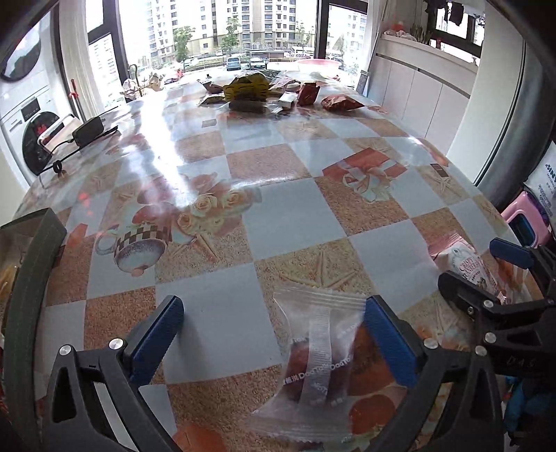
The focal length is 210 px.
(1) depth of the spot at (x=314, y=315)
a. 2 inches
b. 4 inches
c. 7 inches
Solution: b.
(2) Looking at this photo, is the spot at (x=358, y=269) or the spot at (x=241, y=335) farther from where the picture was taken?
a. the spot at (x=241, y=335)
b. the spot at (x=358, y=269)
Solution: b.
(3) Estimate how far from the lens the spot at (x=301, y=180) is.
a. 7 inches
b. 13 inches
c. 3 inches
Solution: a.
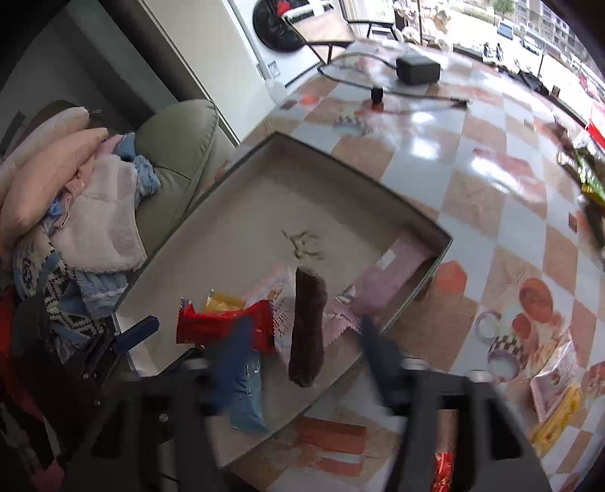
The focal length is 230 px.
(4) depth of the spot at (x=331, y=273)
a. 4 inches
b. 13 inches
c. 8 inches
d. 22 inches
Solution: c.
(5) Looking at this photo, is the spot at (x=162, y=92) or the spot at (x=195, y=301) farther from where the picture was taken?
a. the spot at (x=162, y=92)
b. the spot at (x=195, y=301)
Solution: a.
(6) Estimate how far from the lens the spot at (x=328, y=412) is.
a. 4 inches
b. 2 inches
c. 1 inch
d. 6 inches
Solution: d.
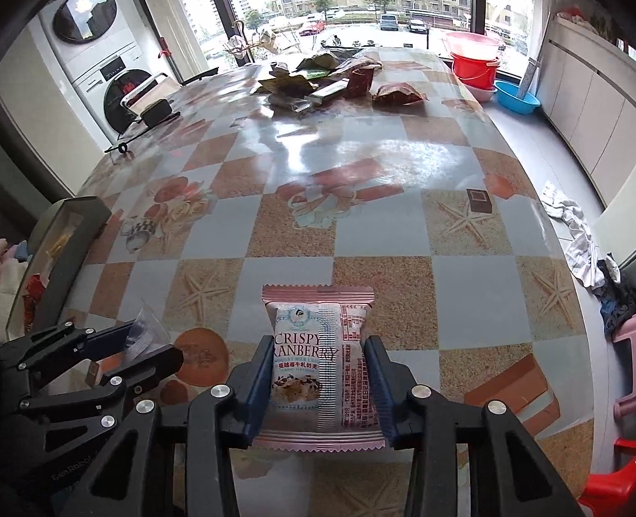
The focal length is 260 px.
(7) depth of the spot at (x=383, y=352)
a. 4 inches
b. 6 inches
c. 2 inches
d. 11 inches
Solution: a.
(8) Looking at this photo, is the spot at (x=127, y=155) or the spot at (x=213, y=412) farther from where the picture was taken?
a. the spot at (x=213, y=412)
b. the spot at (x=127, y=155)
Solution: b.
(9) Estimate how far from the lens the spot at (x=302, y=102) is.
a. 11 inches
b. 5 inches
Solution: a.
